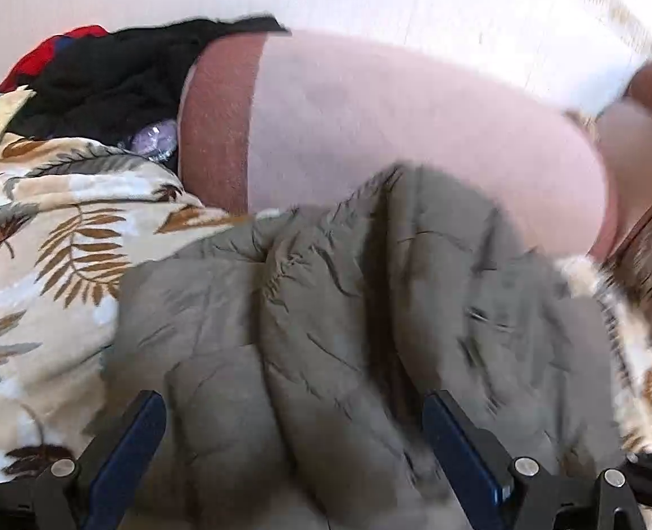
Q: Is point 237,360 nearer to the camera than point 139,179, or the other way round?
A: Point 237,360.
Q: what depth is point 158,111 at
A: 44.0 cm.
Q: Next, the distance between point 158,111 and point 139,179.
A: 13.2 cm.
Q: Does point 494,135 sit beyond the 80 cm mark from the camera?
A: No.
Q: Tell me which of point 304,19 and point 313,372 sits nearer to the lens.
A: Point 313,372.
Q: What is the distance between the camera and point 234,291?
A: 24.8 cm.
